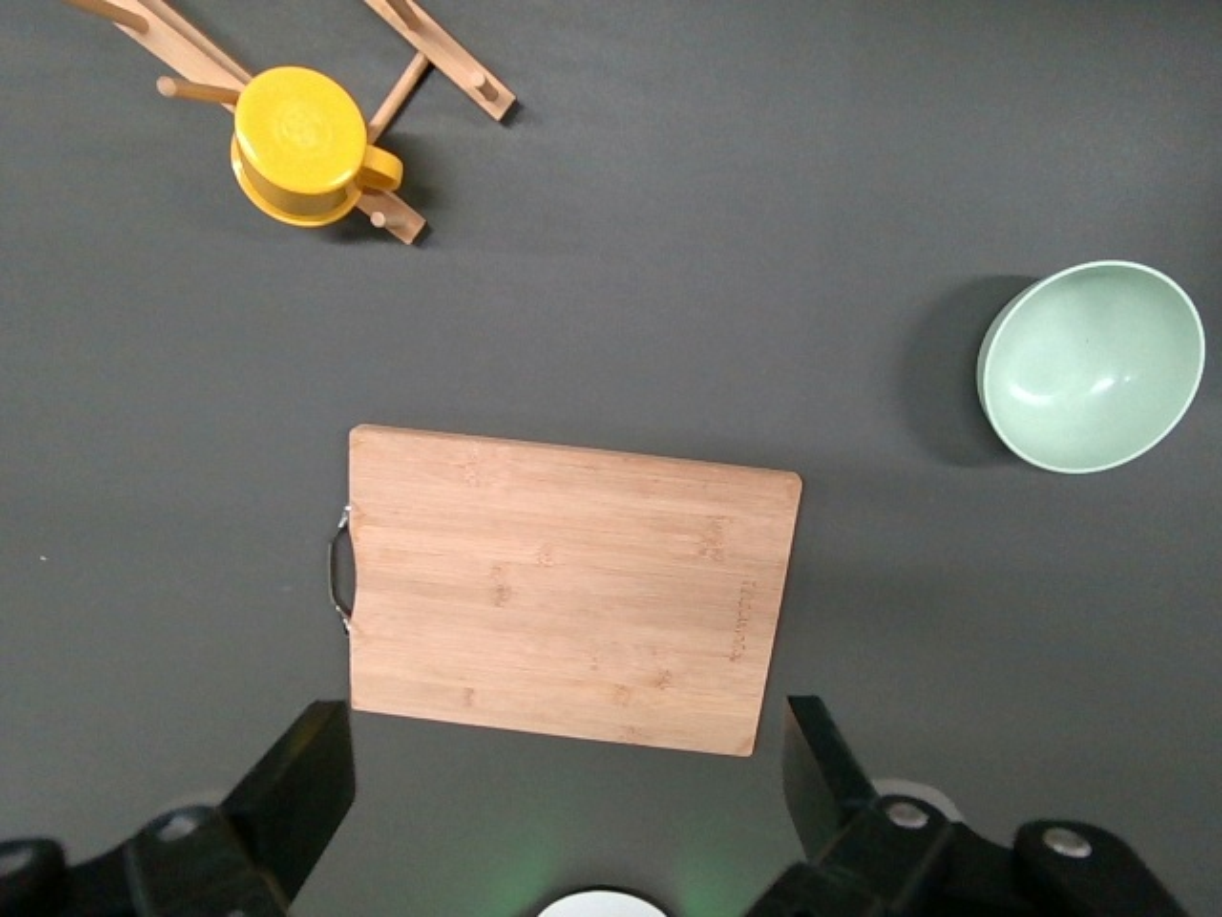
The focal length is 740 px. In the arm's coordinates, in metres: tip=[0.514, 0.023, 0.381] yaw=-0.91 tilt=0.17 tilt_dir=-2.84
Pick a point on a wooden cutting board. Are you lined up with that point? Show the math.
Wooden cutting board: at (571, 589)
Going straight down, the gripper lands at: (633, 420)
Gap right in the picture ≈ -0.048 m
Gap up in the picture ≈ -0.127 m
Picture right, in the arm's axes = (cos(yaw), sin(yaw)) = (cos(-0.91), sin(-0.91)) = (0.614, -0.790)
Picture up, in the arm's axes = (-sin(yaw), cos(yaw)) = (0.790, 0.614)
Move = gap right × picture right + gap up × picture up = -0.048 × (0.614, -0.790) + (-0.127) × (0.790, 0.614) = (-0.130, -0.040) m
Goal = tip + move = (0.514, 0.023) + (-0.130, -0.040) = (0.384, -0.017) m
Distance to move = √((-0.130)² + (-0.040)²) = 0.136 m
Lined up (within 0.02 m)? 0.136 ≥ 0.02, so no
